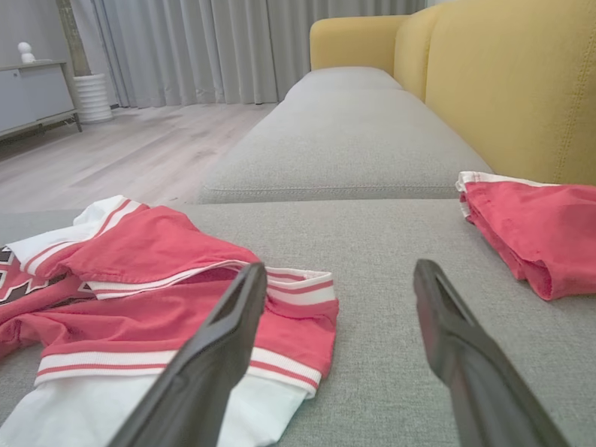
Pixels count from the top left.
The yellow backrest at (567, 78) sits 19 in from the camera.
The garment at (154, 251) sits 11 in from the camera.
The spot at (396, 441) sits 7 in from the camera.
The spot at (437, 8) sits 61 in from the camera.
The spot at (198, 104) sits 148 in from the camera.
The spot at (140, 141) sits 99 in from the camera.
